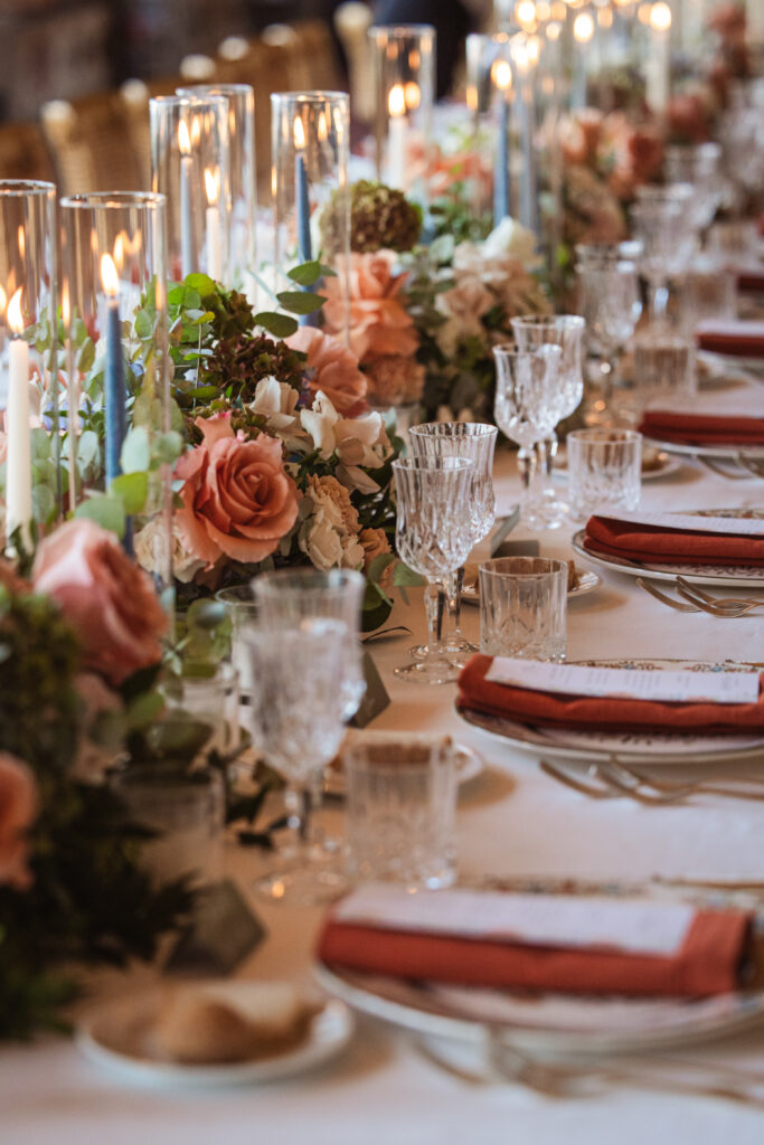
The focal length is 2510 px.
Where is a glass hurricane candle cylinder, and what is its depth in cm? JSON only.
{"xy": [120, 365], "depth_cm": 168.9}
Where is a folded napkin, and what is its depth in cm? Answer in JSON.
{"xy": [544, 959], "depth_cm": 136.0}
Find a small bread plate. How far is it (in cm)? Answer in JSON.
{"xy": [148, 1066], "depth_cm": 130.0}
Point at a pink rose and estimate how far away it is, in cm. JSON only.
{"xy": [101, 598], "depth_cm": 146.3}
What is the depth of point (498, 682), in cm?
175.5
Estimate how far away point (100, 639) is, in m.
1.469
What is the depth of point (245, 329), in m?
2.096
